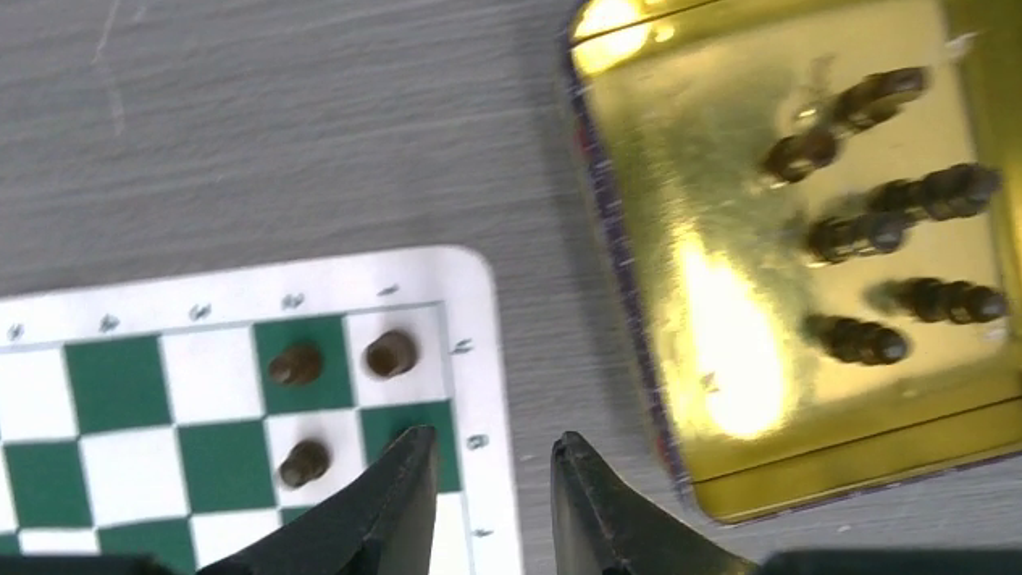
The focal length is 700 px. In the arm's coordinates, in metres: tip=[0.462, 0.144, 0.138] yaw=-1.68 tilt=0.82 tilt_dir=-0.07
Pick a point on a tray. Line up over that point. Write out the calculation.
Tray: pixel (707, 207)
Spot straight below the gripper: (508, 391)
Gap right in the picture: about 0.073 m
Gap up in the picture: about 0.068 m
Picture right, in the arm's axes = (cos(yaw), sin(yaw)) = (cos(-1.68), sin(-1.68)) = (-0.109, -0.994)
Picture up, in the arm's axes = (-sin(yaw), cos(yaw)) = (0.994, -0.109)
Move = gap right * picture right + gap up * picture up = 0.073 * (-0.109, -0.994) + 0.068 * (0.994, -0.109) = (0.060, -0.080) m
Goal = tip + move = (0.462, 0.144) + (0.060, -0.080) = (0.522, 0.064) m
Distance to move = sqrt(0.060^2 + (-0.080)^2) = 0.100 m
Lined up before moving (within 0.02 m)? 0.100 >= 0.02, so no
